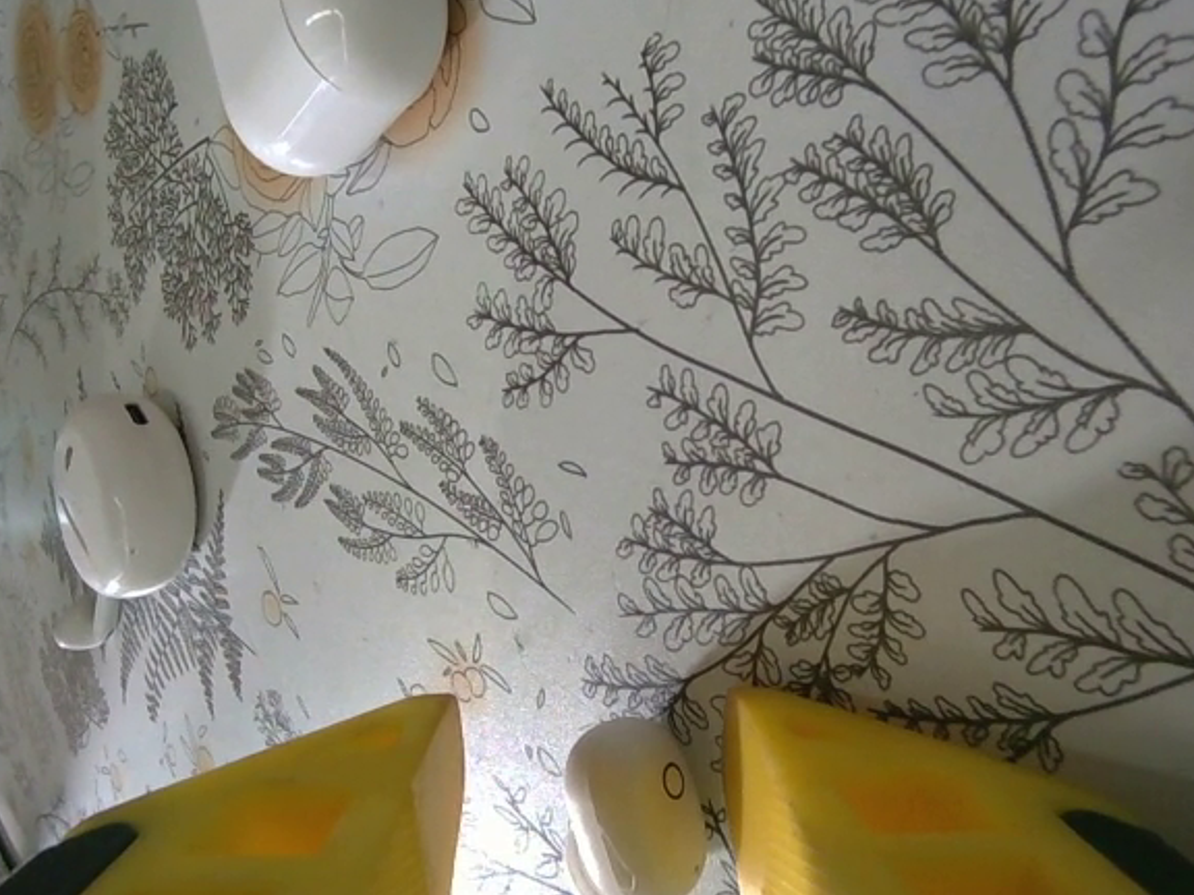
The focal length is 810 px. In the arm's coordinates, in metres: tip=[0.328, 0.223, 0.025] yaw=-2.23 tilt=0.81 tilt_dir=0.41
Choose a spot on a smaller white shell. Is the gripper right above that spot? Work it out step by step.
Smaller white shell: at (123, 496)
Spot straight below the gripper: (633, 710)
Gap right in the picture ~ -0.135 m
Gap up in the picture ~ 0.014 m
Picture right, in the arm's axes = (cos(yaw), sin(yaw)) = (cos(-2.23), sin(-2.23)) = (-0.612, -0.790)
Picture up, in the arm's axes = (-sin(yaw), cos(yaw)) = (0.790, -0.612)
Move = gap right * picture right + gap up * picture up = -0.135 * (-0.612, -0.790) + 0.014 * (0.790, -0.612) = (0.094, 0.098) m
Target = tip + move = (0.328, 0.223) + (0.094, 0.098) = (0.422, 0.321) m
Length of the move = sqrt(0.094**2 + 0.098**2) = 0.136 m
Lined up (within 0.02 m)? 0.136 >= 0.02, so no
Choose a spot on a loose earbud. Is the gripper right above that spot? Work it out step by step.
Loose earbud: at (631, 806)
Spot straight below the gripper: (633, 710)
Gap right in the picture ~ 0.004 m
Gap up in the picture ~ -0.008 m
Picture right, in the arm's axes = (cos(yaw), sin(yaw)) = (cos(-2.23), sin(-2.23)) = (-0.612, -0.790)
Picture up, in the arm's axes = (-sin(yaw), cos(yaw)) = (0.790, -0.612)
Move = gap right * picture right + gap up * picture up = 0.004 * (-0.612, -0.790) + (-0.008) * (0.790, -0.612) = (-0.009, 0.002) m
Target = tip + move = (0.328, 0.223) + (-0.009, 0.002) = (0.319, 0.225) m
Length of the move = sqrt((-0.009)**2 + 0.002**2) = 0.009 m
Lined up (within 0.02 m)? 0.009 < 0.02, so yes
